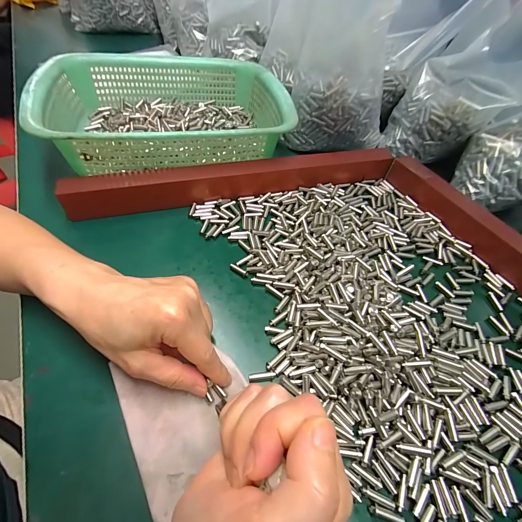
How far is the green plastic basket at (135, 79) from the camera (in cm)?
37.8
